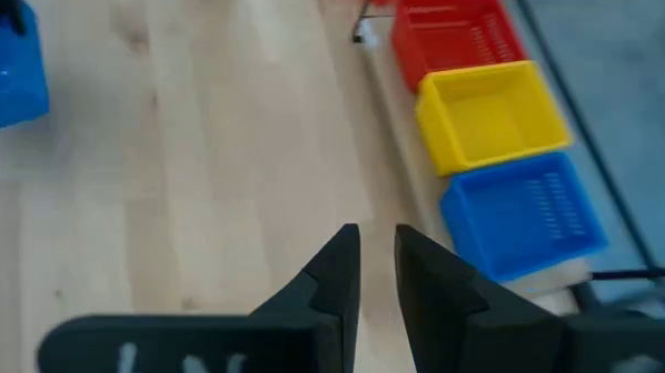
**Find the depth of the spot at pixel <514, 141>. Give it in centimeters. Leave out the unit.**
46.2

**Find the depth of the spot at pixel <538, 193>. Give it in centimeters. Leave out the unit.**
44.2

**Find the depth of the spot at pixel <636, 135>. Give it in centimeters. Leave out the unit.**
183.0

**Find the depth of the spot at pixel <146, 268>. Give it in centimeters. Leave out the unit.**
38.3

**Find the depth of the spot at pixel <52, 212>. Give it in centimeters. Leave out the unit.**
38.0

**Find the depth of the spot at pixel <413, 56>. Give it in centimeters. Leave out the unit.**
42.8

